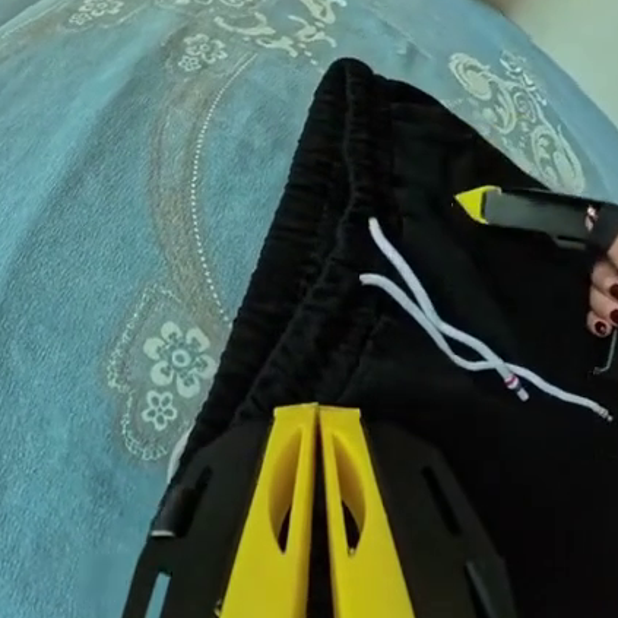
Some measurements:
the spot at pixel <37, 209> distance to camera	11.5 inches
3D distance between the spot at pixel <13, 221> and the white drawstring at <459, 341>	15.6 inches
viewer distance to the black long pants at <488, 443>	13.5 inches
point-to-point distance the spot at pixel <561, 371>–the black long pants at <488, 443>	6.3 inches
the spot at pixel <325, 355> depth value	12.5 inches
